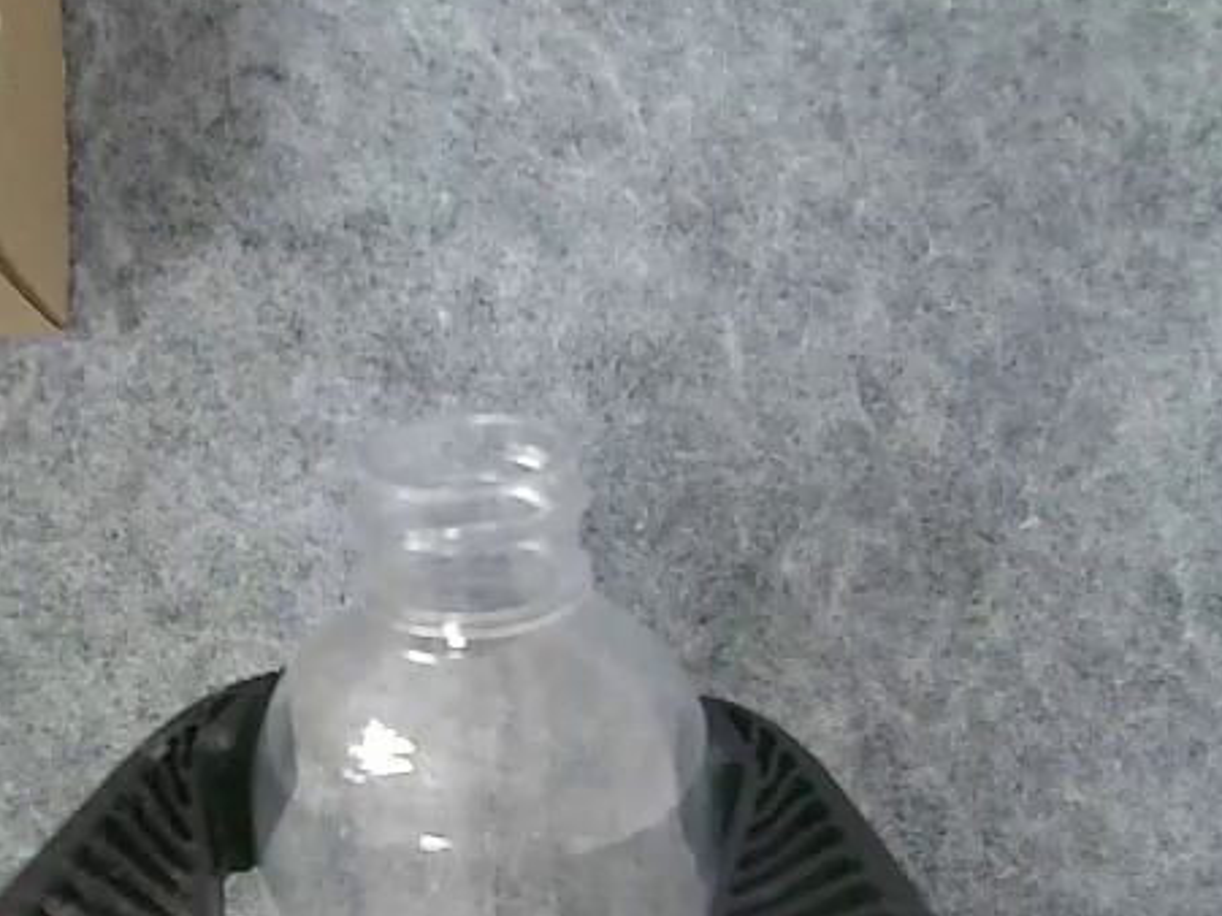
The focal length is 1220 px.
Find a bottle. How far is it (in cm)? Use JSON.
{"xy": [486, 806], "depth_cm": 12.0}
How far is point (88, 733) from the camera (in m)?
0.181
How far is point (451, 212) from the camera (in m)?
0.200
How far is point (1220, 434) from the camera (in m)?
0.211
